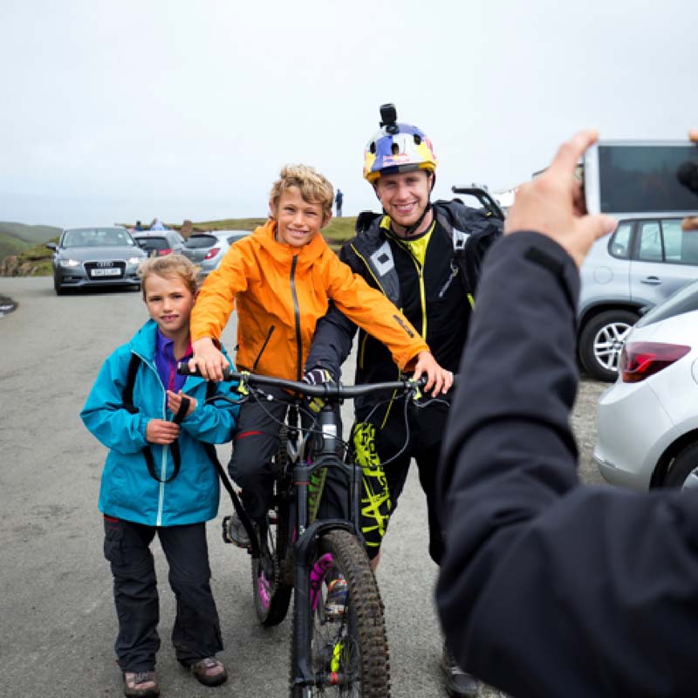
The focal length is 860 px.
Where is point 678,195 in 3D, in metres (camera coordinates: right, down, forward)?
(0.39, -0.18, 1.00)

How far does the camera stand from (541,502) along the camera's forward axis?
817 millimetres

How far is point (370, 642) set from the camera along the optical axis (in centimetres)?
269

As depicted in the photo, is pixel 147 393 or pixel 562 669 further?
pixel 147 393

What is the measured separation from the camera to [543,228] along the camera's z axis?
93 centimetres

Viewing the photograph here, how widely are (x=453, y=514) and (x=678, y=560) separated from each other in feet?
0.72

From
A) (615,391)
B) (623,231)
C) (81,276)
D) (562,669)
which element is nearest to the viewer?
(562,669)

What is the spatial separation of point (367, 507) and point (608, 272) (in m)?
7.50

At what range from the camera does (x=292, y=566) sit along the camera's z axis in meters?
3.61

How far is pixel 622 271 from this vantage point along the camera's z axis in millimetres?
10289

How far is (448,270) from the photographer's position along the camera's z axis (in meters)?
3.76

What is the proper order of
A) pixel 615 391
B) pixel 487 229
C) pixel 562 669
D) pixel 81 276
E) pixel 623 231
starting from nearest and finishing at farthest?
pixel 562 669
pixel 487 229
pixel 615 391
pixel 623 231
pixel 81 276

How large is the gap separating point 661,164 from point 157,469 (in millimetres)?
3036

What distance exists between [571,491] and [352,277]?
2984 millimetres

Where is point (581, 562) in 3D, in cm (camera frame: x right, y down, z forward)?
(20, 18, 74)

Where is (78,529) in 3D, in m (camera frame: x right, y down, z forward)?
(-1.80, 1.20, 5.68)

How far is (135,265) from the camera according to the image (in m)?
21.2

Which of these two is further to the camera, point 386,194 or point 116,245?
point 116,245

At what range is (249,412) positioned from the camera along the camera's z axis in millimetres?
3748

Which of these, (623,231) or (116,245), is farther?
(116,245)

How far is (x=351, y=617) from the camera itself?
2.80m

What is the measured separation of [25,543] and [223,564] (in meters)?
1.36

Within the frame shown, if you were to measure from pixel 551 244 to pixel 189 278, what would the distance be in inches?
120
